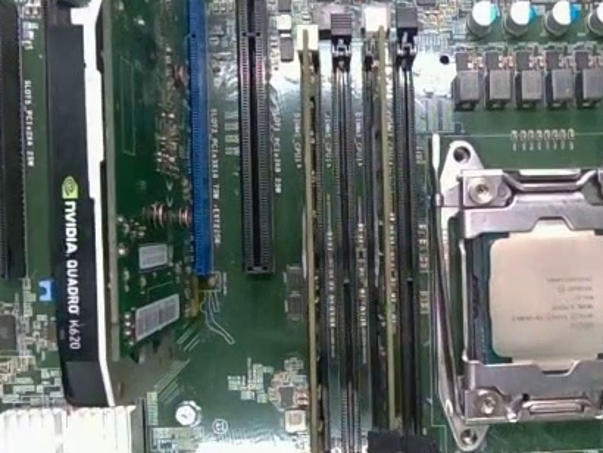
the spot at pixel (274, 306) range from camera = 0.19 m
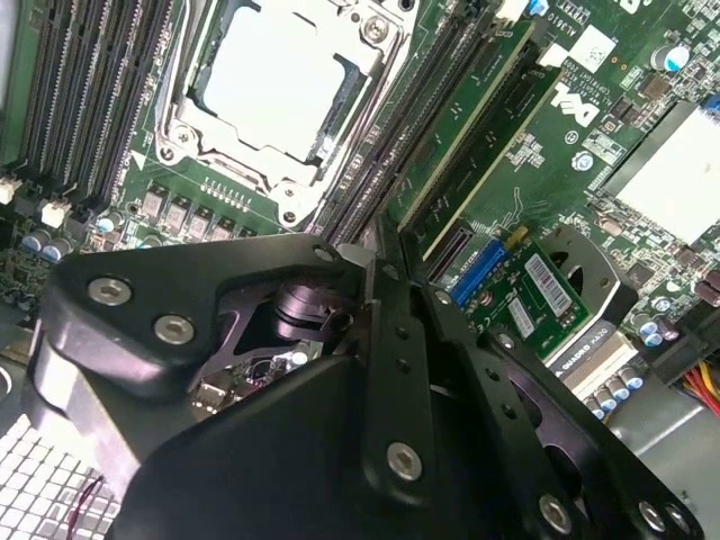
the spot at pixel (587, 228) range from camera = 0.20 m
